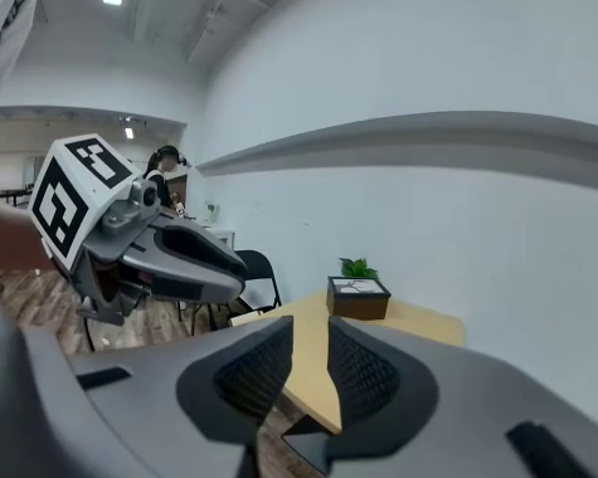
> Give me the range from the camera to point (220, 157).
About 1.789 metres.
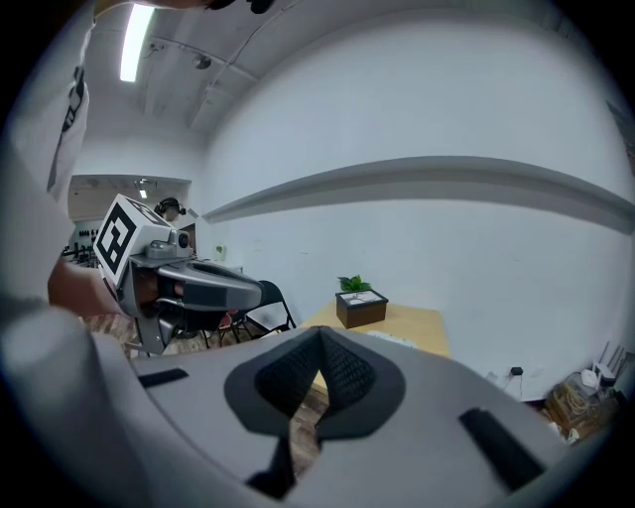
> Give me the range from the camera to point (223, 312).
About 0.142 metres.
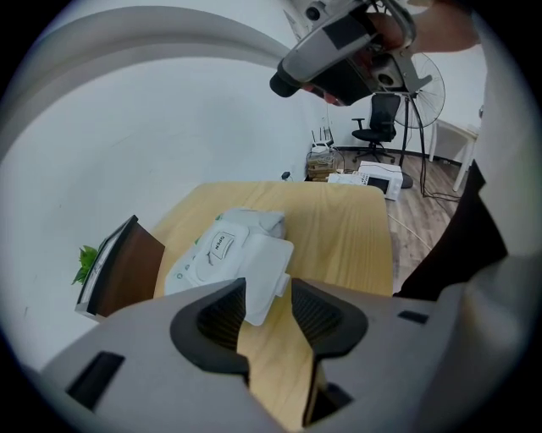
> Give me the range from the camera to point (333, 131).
About 2.043 metres.
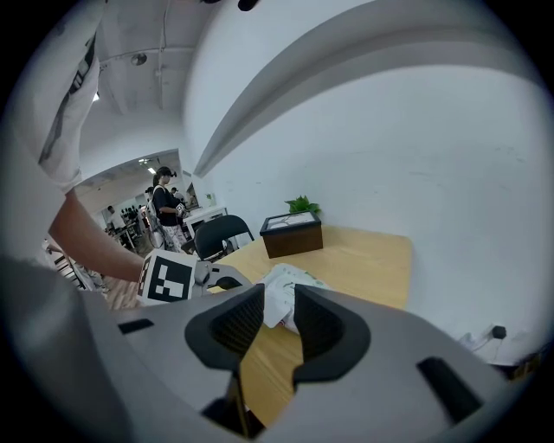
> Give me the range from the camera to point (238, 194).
About 1.307 metres.
